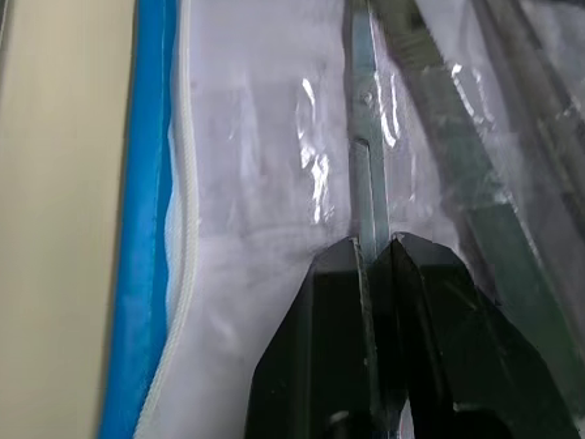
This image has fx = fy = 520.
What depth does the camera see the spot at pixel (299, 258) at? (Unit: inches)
4.1 in.
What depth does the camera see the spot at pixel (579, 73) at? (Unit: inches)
4.3 in.
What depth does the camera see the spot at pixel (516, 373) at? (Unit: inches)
2.4 in.
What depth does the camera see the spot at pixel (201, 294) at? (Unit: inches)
4.1 in.
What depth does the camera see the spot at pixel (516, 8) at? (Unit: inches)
4.6 in.
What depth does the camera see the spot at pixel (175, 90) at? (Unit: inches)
4.6 in.
